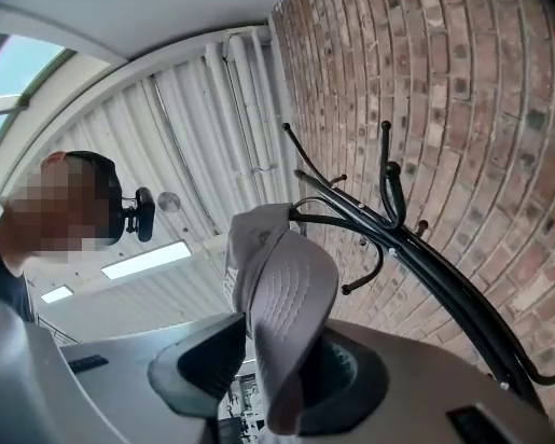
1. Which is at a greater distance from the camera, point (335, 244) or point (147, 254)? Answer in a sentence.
As for point (335, 244) and point (147, 254), the farther away is point (147, 254).
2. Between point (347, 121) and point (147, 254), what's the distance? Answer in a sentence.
From point (347, 121) to point (147, 254) it is 192cm.
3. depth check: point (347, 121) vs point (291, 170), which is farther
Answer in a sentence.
Of the pair point (347, 121) and point (291, 170), the one farther out is point (291, 170).
